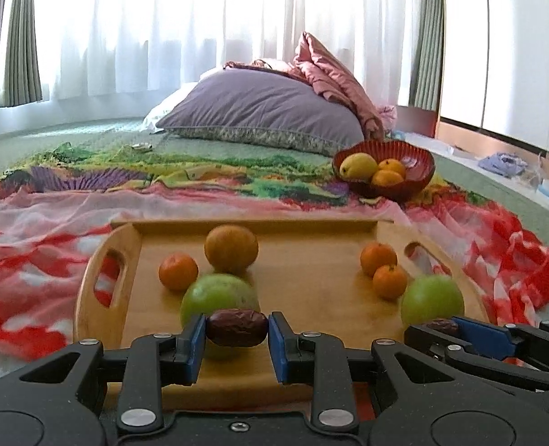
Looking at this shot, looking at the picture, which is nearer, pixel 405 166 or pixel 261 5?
pixel 405 166

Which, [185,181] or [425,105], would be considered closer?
[185,181]

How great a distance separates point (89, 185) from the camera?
1.768 ft

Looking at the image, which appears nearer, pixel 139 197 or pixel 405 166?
pixel 139 197

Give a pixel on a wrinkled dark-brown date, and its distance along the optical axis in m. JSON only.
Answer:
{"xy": [236, 327], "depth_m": 0.141}

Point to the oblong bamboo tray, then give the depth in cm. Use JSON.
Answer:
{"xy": [313, 279], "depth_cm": 33.5}

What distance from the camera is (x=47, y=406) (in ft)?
0.167

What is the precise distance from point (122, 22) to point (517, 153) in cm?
191.5

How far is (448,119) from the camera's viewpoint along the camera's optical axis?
1.576 m

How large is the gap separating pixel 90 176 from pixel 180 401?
52.8cm

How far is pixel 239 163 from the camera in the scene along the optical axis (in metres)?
0.750

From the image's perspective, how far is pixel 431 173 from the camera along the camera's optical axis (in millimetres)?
606

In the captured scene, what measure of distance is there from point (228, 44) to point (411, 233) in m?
1.484

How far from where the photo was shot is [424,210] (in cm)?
54.5

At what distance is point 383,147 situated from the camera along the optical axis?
74.5 centimetres

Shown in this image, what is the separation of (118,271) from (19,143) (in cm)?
118.4

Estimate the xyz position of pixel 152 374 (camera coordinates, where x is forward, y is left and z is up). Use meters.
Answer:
(0.073, 0.030, -0.037)

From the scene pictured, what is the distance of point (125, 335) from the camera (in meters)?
0.233

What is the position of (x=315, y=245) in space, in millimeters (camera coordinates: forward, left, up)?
(405, -50, -26)
